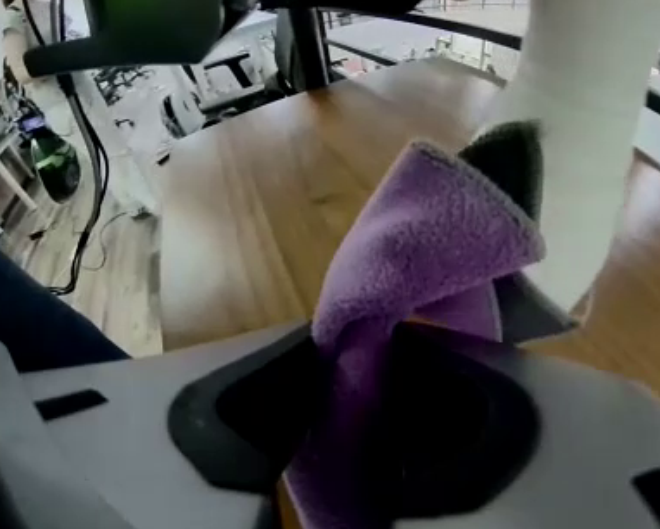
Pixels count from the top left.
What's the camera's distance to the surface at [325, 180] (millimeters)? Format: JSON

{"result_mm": 273}

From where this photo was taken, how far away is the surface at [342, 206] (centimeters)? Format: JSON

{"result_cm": 24.9}

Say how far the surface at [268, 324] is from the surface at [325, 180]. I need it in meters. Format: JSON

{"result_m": 0.159}

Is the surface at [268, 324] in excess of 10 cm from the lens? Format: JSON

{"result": true}

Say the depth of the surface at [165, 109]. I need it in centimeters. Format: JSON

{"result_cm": 175.2}

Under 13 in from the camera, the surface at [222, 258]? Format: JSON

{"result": true}

